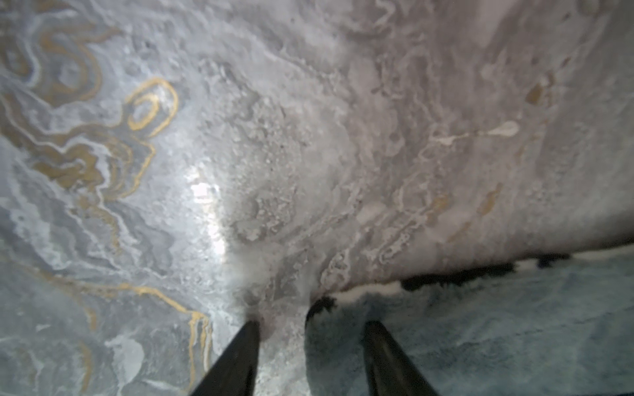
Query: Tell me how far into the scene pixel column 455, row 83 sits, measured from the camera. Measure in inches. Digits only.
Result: 2.5
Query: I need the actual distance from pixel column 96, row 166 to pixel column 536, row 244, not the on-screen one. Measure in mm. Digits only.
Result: 156
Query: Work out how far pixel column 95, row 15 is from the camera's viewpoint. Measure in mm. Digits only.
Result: 52
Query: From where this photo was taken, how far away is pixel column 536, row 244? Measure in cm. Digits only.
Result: 8.9
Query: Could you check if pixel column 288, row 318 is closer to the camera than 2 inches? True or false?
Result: false
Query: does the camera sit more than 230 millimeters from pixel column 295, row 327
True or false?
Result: false
